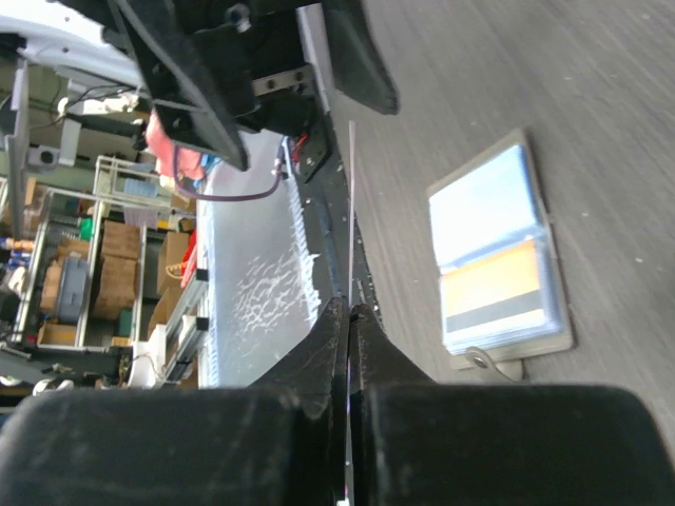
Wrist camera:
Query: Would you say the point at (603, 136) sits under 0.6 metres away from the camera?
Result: yep
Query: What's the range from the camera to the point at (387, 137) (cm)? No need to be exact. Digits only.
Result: 48
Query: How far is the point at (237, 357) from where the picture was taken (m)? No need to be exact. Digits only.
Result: 0.75
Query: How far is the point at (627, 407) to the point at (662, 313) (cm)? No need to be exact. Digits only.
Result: 25
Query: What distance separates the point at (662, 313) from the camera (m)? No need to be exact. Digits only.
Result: 0.23
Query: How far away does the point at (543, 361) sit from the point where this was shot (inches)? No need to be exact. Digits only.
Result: 11
